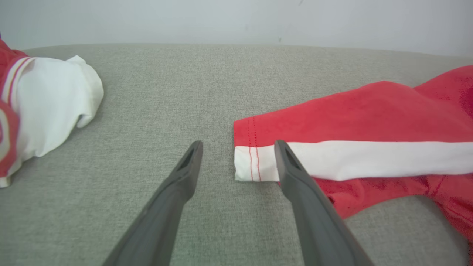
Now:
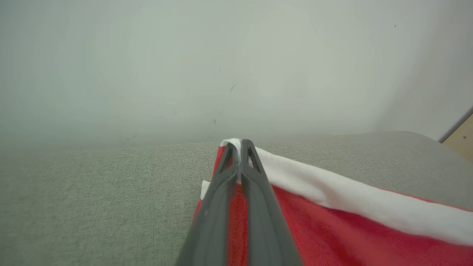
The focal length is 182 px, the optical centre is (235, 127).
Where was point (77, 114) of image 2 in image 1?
[188, 31]
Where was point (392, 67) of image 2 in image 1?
out of view
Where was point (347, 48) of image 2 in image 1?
out of view
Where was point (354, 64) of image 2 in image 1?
out of view
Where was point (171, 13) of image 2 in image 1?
out of view
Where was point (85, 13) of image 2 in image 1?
out of view
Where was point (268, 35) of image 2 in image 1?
out of view
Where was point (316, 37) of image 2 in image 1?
out of view
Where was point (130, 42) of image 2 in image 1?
out of view
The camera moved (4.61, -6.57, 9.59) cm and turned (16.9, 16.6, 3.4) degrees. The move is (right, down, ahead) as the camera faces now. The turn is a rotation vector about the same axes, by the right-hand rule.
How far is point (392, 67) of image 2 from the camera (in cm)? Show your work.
Match in image 1: out of view, so can't triangulate
Depth by eye ≈ 49.1 cm
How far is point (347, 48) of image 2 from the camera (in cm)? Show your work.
Match in image 1: out of view, so can't triangulate
Depth by eye ≈ 41.3 cm
